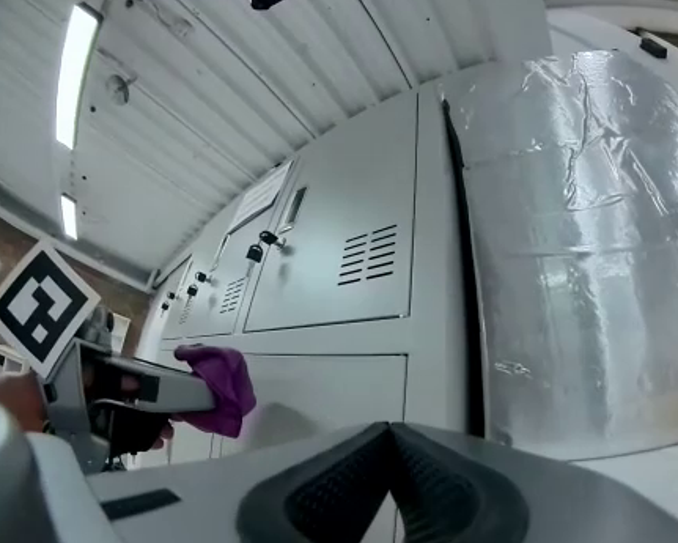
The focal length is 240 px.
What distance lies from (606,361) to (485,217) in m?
0.185

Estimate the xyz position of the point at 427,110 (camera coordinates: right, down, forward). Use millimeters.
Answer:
(121, -250, 315)

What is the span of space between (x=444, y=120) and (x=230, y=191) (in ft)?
6.976

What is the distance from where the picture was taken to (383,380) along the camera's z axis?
0.539 feet

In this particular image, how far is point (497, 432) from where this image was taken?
13.4 centimetres

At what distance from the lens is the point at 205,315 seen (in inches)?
18.40

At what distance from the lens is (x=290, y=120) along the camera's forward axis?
1463 millimetres

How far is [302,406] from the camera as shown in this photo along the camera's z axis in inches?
7.98

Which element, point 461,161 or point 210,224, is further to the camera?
point 210,224

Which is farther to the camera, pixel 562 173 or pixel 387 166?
pixel 387 166

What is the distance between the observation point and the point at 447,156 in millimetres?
266

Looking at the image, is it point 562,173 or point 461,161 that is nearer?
point 562,173

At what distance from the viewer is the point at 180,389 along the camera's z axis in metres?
0.161

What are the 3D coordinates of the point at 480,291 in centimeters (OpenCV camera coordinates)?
(13.2, 1.7, 19.7)

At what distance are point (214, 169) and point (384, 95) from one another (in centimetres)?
141.6

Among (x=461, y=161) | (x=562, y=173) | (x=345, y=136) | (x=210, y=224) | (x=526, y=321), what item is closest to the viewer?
(x=526, y=321)

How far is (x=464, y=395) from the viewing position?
0.151 m

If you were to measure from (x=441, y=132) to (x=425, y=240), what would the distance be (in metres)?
0.178

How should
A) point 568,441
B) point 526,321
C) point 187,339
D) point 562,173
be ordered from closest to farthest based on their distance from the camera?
point 568,441 < point 526,321 < point 562,173 < point 187,339

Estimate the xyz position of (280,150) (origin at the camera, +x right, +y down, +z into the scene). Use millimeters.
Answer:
(-437, -863, 1670)

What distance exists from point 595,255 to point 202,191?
2576mm

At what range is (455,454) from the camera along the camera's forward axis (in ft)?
0.191

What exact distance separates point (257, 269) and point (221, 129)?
1705mm
